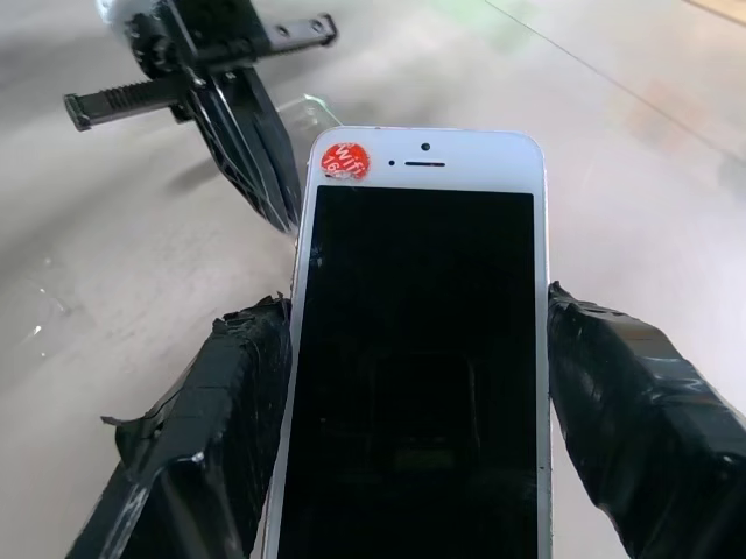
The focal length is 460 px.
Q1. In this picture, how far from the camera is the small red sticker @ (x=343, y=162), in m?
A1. 0.11 m

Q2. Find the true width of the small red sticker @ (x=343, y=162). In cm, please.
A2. 1 cm

